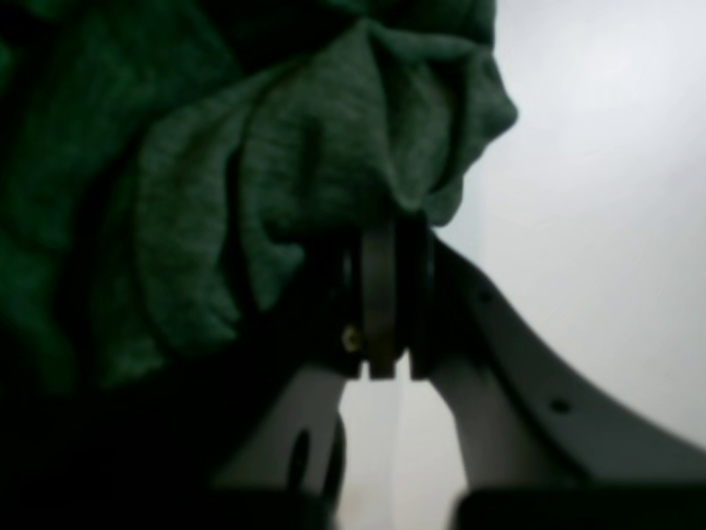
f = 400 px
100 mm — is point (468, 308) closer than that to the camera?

Yes.

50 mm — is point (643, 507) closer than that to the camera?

Yes.

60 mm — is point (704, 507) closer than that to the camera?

Yes.

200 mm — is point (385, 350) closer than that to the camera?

Yes.

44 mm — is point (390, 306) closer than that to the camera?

No.

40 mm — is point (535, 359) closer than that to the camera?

No.

